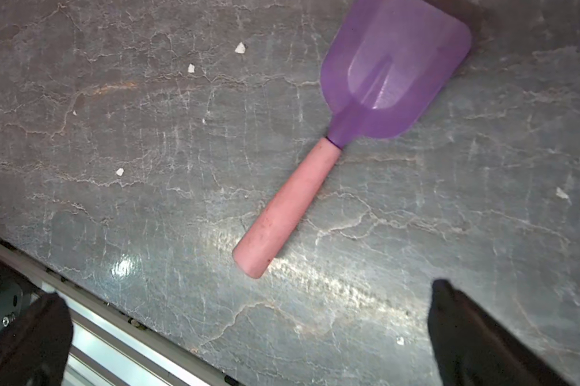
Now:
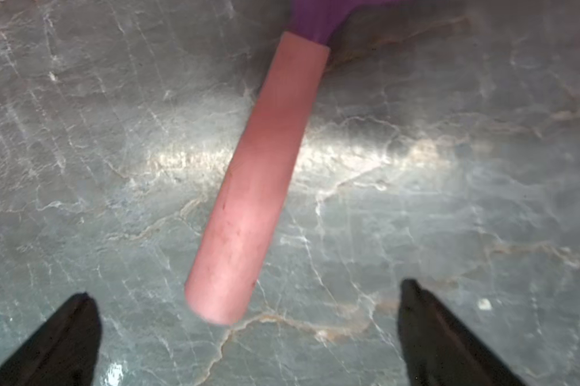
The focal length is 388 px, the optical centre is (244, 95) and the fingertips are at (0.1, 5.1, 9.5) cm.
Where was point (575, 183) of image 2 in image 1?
[462, 274]
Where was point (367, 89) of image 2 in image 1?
[358, 180]
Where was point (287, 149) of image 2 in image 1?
[309, 194]
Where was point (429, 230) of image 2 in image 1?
[376, 276]
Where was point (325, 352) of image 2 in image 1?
[297, 342]
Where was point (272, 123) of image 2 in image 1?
[304, 178]
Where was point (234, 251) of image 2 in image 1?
[265, 234]
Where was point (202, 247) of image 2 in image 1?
[249, 230]
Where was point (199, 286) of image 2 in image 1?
[243, 248]
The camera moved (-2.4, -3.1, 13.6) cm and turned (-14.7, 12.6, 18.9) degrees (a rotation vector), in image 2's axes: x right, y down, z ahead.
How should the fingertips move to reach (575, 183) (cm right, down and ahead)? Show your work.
Match in image 1: (462, 274)
Lens distortion: small
Without the rotation = (462, 274) rotated by (14.7, -12.6, -18.9) degrees = (376, 100)
Shift in x = 376 - 575 = -199 px
Pixels from centre = 376 - 244 = 132 px
Depth = (focal length * move right - pixels from centre * move ahead) / shift = (388 * (-2.4) - 132 * 13.6) / (-199) = (-931.2 - 1795.2) / (-199) = -2726.4 / (-199) = 13.7 cm
Right of the camera ~ 11.7 cm
Down from the camera ~ 2.9 cm
From the fingertips = (right, down, depth) - fingertips = (11.7, 2.9, 13.7) - (0.1, 5.1, 9.5) = (11.6, -2.2, 4.2) cm
Between the fingers? no
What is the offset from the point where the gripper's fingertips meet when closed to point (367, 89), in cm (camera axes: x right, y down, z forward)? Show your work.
Match in image 1: (358, 180)
Lens distortion: small
Without the rotation = (358, 180) rotated by (14.7, -12.6, -18.9) degrees = (274, 54)
Shift in x = 274 - 367 = -93 px
Pixels from centre = 274 - 244 = 30 px
Depth = (focal length * move right - pixels from centre * move ahead) / shift = (388 * (-2.4) - 30 * 13.6) / (-93) = (-931.2 - 408) / (-93) = -1339.2 / (-93) = 14.4 cm
Right of the camera = (x - centre x) * depth / focal length = (367 - 244) * 14.4 / 388 = 4.6 cm
Down from the camera = (y - centre y) * depth / focal length = (89 - 95) * 14.4 / 388 = -0.2 cm
From the fingertips = (right, down, depth) - fingertips = (4.6, -0.2, 14.4) - (0.1, 5.1, 9.5) = (4.5, -5.3, 4.9) cm
Between the fingers? no
